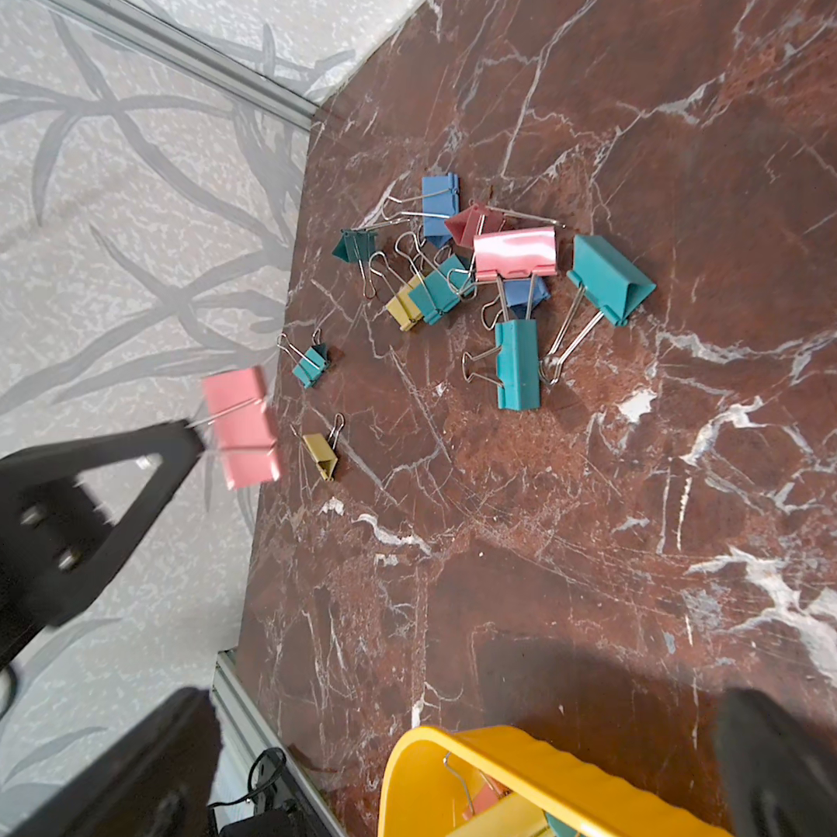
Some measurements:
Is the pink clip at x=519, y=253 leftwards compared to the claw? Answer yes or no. no
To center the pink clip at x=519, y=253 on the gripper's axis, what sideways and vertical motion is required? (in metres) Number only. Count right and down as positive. 0.031, -0.025
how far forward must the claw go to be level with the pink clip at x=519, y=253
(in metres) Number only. 0.263
